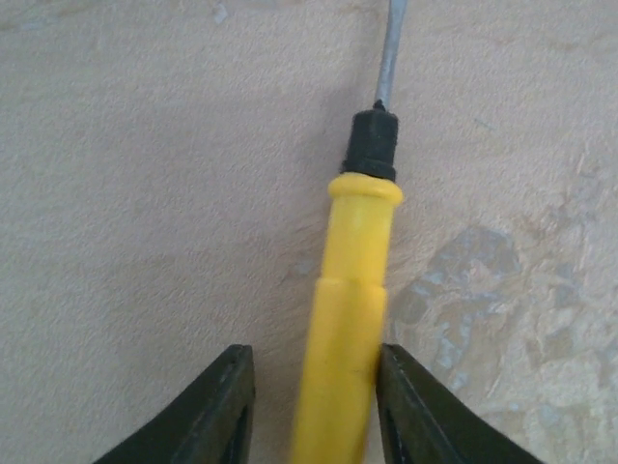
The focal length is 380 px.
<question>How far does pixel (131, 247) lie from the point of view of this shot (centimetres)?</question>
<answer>Estimated at 10.2 cm.</answer>
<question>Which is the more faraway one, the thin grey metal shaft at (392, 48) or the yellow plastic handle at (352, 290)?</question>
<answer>It's the thin grey metal shaft.</answer>
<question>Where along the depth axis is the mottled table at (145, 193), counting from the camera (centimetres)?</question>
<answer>It's about 10.4 cm away.</answer>
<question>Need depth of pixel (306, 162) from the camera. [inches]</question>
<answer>It's 4.2 in away.</answer>
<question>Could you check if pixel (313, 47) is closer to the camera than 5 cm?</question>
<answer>No.</answer>
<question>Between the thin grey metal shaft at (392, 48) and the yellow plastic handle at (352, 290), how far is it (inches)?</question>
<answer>It comes to 3.0 in.</answer>
